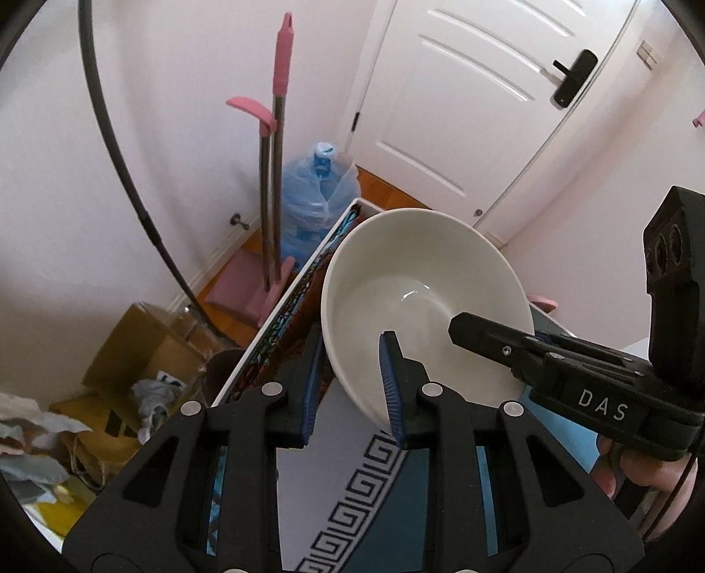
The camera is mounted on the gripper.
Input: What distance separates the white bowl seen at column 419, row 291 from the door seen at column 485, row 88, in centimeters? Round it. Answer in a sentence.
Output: The distance of the white bowl seen at column 419, row 291 from the door seen at column 485, row 88 is about 100 centimeters.
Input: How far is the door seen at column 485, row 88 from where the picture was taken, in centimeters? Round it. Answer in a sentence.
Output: The door seen at column 485, row 88 has a depth from the camera of 73 centimeters.
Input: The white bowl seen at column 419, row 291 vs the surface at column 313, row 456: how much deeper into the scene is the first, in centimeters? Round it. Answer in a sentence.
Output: Relative to the camera, the white bowl seen at column 419, row 291 is deeper than the surface at column 313, row 456 by 5 centimeters.
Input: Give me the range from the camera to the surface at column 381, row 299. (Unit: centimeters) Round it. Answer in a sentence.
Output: The estimated depth of the surface at column 381, row 299 from the camera is 16 centimeters.
